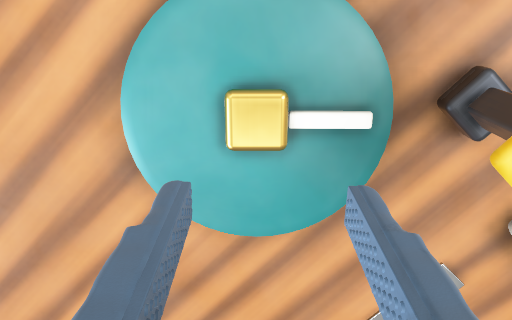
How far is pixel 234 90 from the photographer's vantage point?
0.231m

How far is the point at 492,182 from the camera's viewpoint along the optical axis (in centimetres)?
29.9

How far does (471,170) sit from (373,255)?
20.5cm

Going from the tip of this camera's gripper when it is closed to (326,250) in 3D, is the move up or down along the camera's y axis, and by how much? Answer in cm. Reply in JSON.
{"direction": "down", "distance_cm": 5.2}

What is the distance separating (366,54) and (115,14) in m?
0.156

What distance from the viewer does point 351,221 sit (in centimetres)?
15.5

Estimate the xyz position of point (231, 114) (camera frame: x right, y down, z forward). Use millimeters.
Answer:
(-14, -25, 233)

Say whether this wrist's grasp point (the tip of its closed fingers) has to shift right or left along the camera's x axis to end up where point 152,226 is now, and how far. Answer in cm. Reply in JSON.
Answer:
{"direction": "left", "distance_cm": 3.6}

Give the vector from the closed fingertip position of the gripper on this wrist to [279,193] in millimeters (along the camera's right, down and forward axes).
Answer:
(9, 4, 92)

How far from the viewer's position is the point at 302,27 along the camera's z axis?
227mm

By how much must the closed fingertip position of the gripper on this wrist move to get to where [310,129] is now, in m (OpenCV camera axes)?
(0.027, -0.035, 0.078)

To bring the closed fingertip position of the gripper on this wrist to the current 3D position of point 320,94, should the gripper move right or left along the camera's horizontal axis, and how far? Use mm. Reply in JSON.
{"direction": "right", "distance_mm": 32}

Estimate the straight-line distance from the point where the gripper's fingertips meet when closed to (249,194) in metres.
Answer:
0.093

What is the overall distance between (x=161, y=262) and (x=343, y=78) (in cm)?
16.1

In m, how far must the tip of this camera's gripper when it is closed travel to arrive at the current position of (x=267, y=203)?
0.095

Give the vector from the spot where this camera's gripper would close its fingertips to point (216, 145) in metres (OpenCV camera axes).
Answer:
(-0.029, -0.026, 0.082)

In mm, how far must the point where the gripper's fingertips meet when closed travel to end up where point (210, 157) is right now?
92

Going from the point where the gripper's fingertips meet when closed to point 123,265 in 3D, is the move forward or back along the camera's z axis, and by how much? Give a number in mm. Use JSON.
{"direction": "back", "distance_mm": 60}

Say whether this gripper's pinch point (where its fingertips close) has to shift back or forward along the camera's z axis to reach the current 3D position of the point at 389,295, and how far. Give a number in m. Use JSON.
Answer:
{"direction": "back", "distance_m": 0.056}

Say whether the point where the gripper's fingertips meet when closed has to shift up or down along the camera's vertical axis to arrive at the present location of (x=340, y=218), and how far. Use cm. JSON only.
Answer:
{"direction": "down", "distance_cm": 2.6}
